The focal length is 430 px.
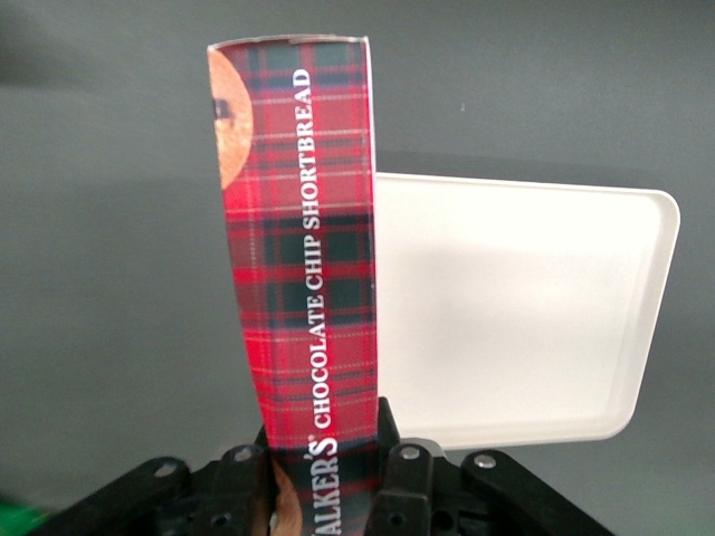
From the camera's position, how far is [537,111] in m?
0.390

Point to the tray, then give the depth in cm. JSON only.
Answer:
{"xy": [524, 303], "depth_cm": 42.7}

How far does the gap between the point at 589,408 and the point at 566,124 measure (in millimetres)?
292

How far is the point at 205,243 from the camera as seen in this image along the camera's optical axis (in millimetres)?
369

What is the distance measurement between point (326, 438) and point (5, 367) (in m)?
0.387

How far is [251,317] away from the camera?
0.111 meters

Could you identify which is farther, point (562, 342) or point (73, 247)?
point (562, 342)

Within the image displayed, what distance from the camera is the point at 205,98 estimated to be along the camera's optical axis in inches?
13.37

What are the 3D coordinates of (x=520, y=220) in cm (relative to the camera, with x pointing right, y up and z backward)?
(14.9, 5.0, -40.4)

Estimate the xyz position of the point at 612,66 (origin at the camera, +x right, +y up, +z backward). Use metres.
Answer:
(0.225, 0.186, -0.385)

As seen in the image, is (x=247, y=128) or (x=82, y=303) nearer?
(x=247, y=128)

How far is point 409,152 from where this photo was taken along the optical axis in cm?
37.9

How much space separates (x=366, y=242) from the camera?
4.22 inches

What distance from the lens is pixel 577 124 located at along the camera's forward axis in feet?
1.300

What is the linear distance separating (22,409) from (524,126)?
1.678ft

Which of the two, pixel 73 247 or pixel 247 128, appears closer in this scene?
pixel 247 128

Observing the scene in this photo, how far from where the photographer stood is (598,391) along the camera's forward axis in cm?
45.4

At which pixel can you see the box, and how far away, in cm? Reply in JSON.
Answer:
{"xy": [302, 257], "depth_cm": 10.7}

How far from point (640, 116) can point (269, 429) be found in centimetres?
44.3
